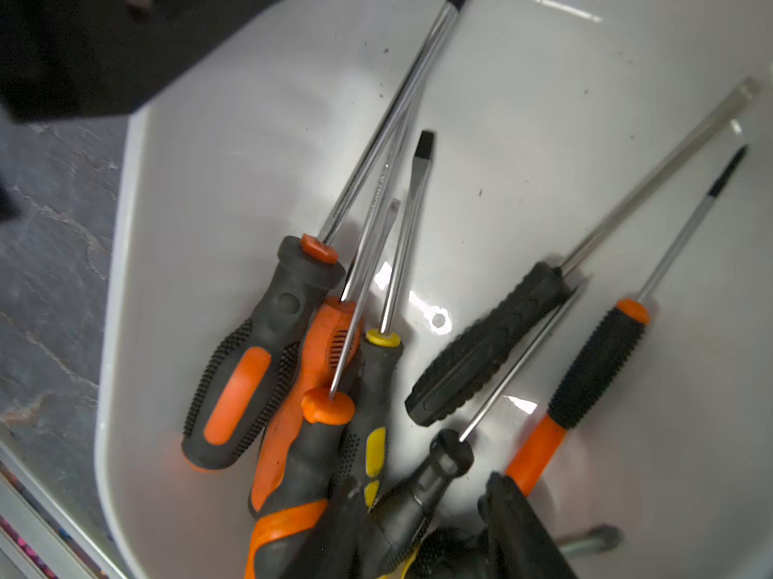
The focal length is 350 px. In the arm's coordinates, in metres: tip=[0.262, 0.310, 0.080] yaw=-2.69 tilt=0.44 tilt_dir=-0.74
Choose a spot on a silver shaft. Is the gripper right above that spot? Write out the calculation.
Silver shaft: at (568, 305)
Where the gripper would land: (442, 437)
Offset right in the picture ≈ 0.045 m
Offset up in the picture ≈ 0.048 m
Picture right, in the arm's axes = (cos(yaw), sin(yaw)) = (cos(-2.69), sin(-2.69)) = (-0.900, -0.436)
Picture up, in the arm's axes = (-sin(yaw), cos(yaw)) = (0.436, -0.900)
Move = offset right × picture right + offset up × picture up = 0.045 × (-0.900, -0.436) + 0.048 × (0.436, -0.900) = (-0.020, -0.063) m
New position = tip + move = (0.262, 0.310) + (-0.020, -0.063) = (0.242, 0.247) m
Length of the move = √((-0.020)² + (-0.063)²) = 0.066 m
Lined up (within 0.02 m)? 0.066 ≥ 0.02, so no
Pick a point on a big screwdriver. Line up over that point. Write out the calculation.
Big screwdriver: at (465, 365)
Where the gripper would land: (442, 437)
Offset right in the picture ≈ 0.009 m
Offset up in the picture ≈ 0.028 m
Picture right, in the arm's axes = (cos(yaw), sin(yaw)) = (cos(-2.69), sin(-2.69)) = (-0.900, -0.436)
Picture up, in the arm's axes = (-sin(yaw), cos(yaw)) = (0.436, -0.900)
Move = offset right × picture right + offset up × picture up = 0.009 × (-0.900, -0.436) + 0.028 × (0.436, -0.900) = (0.004, -0.029) m
New position = tip + move = (0.262, 0.310) + (0.004, -0.029) = (0.266, 0.281) m
Length of the move = √(0.004² + (-0.029)²) = 0.029 m
Lined up to begin with (within 0.02 m)? 0.029 ≥ 0.02, so no
